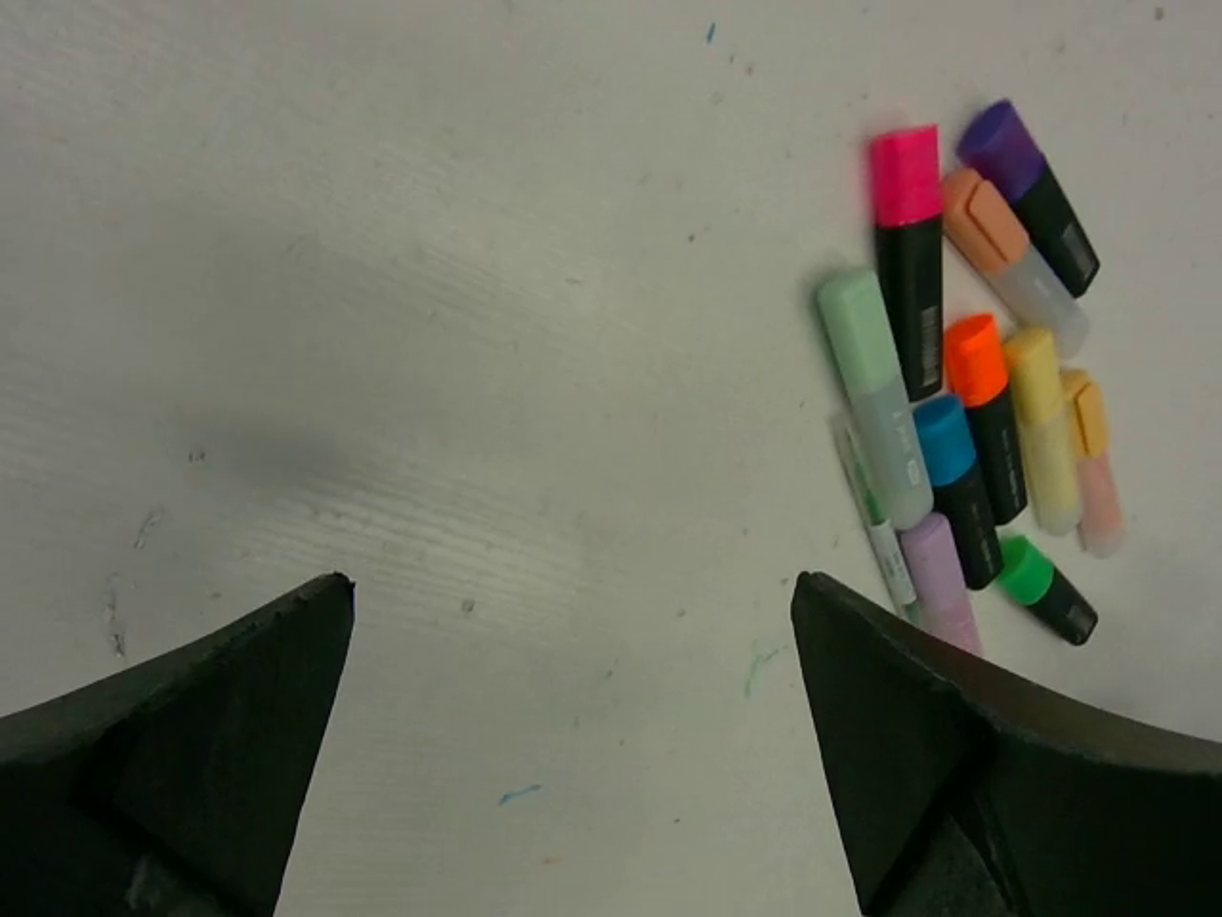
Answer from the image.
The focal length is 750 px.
Check whether the width of the purple cap at [999, 148] is under 0.4 inches. Answer yes or no.

No.

Can you estimate how long the orange cap at [978, 373] is?

Around 1.5 inches.

The purple cap at [999, 148]: how long?

Around 1.4 inches.

Depth check: which is nearer the camera, the pink cap at [905, 176] or the orange cap at [978, 373]?

The pink cap.

